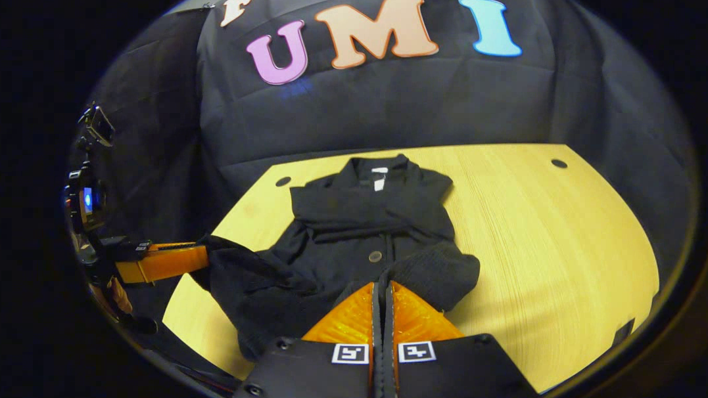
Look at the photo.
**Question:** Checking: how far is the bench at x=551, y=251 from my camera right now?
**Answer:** The bench at x=551, y=251 sits 0.218 meters from the camera.

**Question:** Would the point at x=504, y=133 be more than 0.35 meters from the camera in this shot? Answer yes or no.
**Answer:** yes

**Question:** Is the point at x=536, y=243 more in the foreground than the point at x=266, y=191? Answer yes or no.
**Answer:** yes

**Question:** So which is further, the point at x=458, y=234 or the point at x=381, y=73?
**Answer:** Between the point at x=381, y=73 and the point at x=458, y=234, the one that lies farther from the camera is the point at x=381, y=73.

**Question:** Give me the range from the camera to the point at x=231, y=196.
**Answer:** The point at x=231, y=196 sits 1.078 meters from the camera.

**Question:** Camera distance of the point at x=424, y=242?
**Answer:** The z-distance from the camera to the point at x=424, y=242 is 0.305 meters.

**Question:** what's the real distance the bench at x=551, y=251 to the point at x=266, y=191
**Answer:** The distance separating the bench at x=551, y=251 and the point at x=266, y=191 is roughly 0.670 meters.

